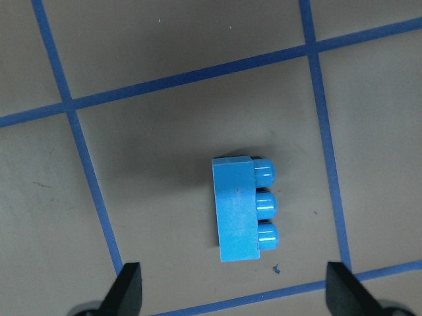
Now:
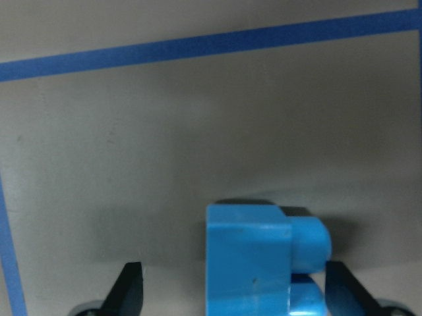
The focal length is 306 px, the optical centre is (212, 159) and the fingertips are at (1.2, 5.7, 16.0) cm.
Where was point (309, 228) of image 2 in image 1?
[263, 162]
